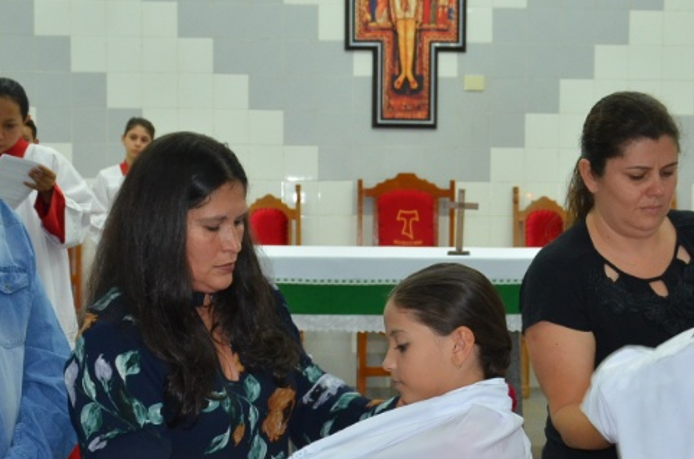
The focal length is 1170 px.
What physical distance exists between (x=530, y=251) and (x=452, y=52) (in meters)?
2.34

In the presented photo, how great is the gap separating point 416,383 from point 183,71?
5.61 metres

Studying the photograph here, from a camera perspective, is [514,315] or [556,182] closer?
[514,315]

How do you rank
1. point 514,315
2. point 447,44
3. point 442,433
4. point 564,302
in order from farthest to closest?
point 447,44
point 514,315
point 564,302
point 442,433

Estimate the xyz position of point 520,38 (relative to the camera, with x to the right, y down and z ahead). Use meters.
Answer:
(1.06, -1.17, 7.21)

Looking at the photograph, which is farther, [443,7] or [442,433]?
[443,7]

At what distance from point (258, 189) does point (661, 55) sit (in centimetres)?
261

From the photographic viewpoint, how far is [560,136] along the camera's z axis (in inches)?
284

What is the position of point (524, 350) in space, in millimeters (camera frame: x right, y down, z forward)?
(942, 638, 6127)

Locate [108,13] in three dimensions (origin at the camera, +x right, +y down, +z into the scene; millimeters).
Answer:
(-1405, -1270, 7121)

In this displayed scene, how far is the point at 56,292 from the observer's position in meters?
4.69

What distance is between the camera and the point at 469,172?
23.7 feet

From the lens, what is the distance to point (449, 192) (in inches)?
278

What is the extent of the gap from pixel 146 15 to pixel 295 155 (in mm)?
1199

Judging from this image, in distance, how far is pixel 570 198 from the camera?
2.19 metres

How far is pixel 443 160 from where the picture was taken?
722cm

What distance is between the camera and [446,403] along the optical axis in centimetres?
170

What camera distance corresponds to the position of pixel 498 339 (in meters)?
1.79

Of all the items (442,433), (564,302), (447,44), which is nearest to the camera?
(442,433)

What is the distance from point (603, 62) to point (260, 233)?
236 centimetres

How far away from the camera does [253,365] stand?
1796 millimetres

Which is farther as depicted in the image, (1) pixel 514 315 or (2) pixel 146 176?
(1) pixel 514 315

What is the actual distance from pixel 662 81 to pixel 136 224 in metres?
6.03
